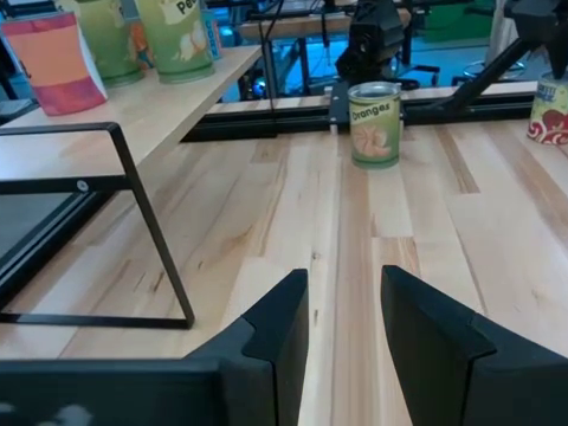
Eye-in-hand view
Question: Going by depth from the camera, is the spot at (172, 146) the nearer one relative to the spot at (380, 99)?
A. Yes
B. No
Answer: A

Question: How far does the spot at (533, 334) lie from the point of view of this shot?
A. 3 inches
B. 11 inches
C. 7 inches
D. 4 inches
Answer: B

Question: I need to know which of the spot at (388, 160) and the spot at (82, 189) is farther from the camera.
A. the spot at (82, 189)
B. the spot at (388, 160)
Answer: B

Question: I need to know which of the spot at (544, 256) and the spot at (205, 215) is farther from the camera.
A. the spot at (544, 256)
B. the spot at (205, 215)
Answer: B

